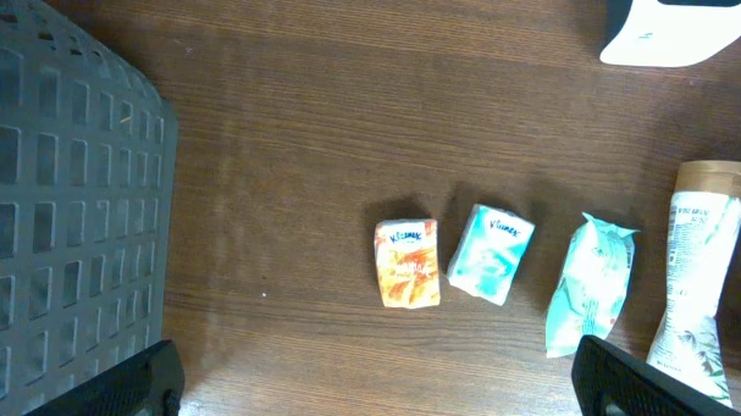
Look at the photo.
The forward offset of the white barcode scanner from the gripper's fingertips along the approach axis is 10.4 in.
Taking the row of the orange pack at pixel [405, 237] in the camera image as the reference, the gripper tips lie below it.
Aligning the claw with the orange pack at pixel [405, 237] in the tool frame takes 0.8 in to the right and 3.6 in down.
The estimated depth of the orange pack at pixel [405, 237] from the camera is 13.6 in.
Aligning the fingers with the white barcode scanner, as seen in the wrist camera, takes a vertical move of 2.7 in up.
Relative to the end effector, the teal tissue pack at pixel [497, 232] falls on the right.
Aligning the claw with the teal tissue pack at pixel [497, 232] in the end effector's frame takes 3.9 in to the right and 3.4 in down.
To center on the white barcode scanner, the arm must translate right.
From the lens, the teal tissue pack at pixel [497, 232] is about 13.3 in away.
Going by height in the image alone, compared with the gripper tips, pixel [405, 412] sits lower.
